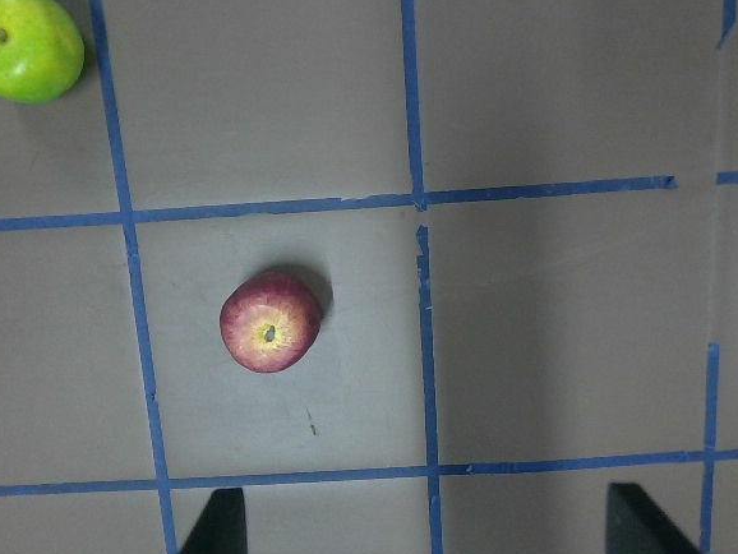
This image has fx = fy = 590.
How far into the scene is the green apple at (23, 42), counting from the camera (centimeters)? -> 41.4 centimetres
How far into the scene is the red apple at (272, 323), counting from the camera (centimeters)? -> 43.9 centimetres
How far into the scene is the point at (259, 231), counting from the camera (centimeters)? -> 48.8 centimetres
